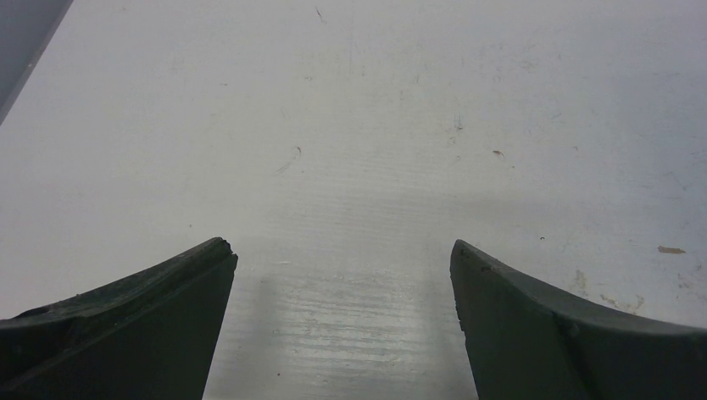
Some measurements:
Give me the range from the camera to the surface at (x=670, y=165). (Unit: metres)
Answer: Around 0.210 metres.
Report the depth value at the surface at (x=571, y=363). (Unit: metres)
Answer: Around 0.071 metres.
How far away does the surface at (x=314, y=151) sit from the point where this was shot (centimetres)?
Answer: Around 21.8 centimetres.
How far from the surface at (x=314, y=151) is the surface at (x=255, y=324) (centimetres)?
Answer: Around 10.1 centimetres.
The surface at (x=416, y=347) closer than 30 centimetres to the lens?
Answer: Yes.
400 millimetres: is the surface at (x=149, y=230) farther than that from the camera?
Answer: No.
